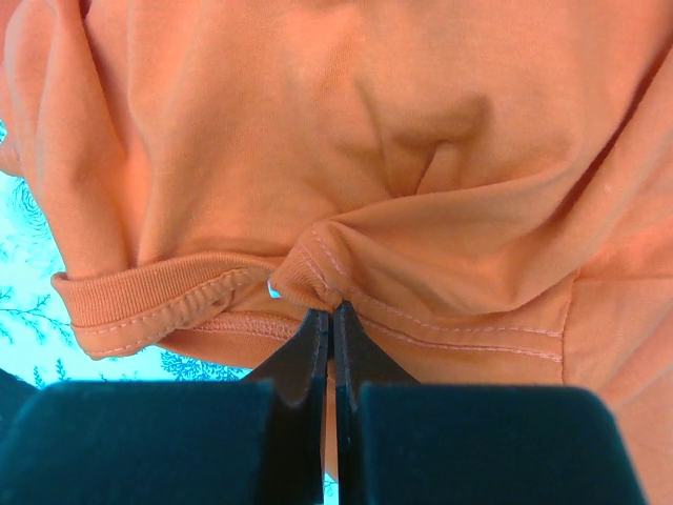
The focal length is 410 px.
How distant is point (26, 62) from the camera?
15.9 cm

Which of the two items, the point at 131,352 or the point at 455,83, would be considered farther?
the point at 131,352

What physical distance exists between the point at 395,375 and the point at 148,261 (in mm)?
111

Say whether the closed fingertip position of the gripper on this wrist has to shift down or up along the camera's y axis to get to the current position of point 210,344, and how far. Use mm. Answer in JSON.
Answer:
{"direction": "down", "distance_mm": 22}

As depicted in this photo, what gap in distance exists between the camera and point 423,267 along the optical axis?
14.6cm

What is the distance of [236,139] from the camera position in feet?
0.480

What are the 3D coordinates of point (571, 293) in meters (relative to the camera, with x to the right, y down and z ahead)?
(0.090, 0.014, 0.158)

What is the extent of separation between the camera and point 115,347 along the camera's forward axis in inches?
5.89

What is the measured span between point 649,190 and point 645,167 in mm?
13

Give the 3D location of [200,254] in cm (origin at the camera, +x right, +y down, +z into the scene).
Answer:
(-5.1, -0.1, 15.5)

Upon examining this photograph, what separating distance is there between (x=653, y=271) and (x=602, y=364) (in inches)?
1.52

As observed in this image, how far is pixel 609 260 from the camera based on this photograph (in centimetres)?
15.2

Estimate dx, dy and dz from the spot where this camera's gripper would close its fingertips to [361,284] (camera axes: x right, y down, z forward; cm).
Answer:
(1.1, -0.9, 0.7)

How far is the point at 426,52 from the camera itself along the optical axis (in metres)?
0.119

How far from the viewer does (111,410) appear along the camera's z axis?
0.033 m

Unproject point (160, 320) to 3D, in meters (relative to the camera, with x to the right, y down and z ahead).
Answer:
(-0.066, 0.024, 0.153)

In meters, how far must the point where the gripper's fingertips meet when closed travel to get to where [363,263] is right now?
0.020

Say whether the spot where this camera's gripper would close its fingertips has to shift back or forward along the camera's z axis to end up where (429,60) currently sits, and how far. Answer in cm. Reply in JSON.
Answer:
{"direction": "back", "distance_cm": 3.0}

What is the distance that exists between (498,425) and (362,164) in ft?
0.397

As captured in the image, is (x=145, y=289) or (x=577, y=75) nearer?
(x=577, y=75)

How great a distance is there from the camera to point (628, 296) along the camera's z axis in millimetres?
150

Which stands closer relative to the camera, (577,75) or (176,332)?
(577,75)

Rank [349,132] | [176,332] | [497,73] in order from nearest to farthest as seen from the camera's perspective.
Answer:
[497,73] < [349,132] < [176,332]

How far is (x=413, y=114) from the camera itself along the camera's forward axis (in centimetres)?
12.6

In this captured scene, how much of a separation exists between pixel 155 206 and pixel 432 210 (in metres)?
0.098

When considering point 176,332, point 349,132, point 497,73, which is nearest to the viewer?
point 497,73
